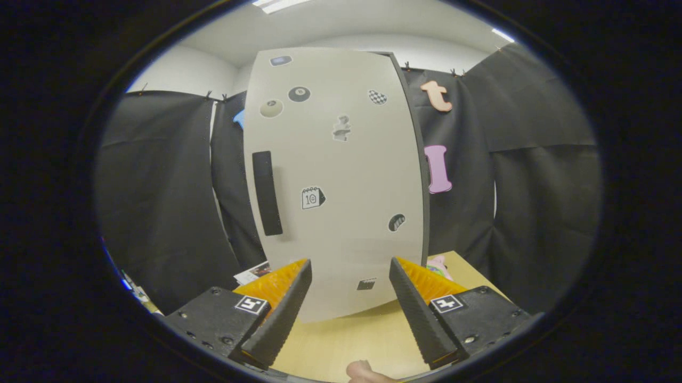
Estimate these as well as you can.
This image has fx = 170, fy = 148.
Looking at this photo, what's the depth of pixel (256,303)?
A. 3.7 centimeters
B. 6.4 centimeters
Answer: B. 6.4 centimeters
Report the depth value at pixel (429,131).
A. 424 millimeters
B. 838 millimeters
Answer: B. 838 millimeters
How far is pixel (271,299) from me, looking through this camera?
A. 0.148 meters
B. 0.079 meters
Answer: B. 0.079 meters
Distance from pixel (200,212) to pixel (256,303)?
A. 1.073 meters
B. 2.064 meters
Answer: A. 1.073 meters
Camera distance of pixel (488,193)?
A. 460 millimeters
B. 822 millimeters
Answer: B. 822 millimeters
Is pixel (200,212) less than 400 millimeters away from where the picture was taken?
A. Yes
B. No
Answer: B. No
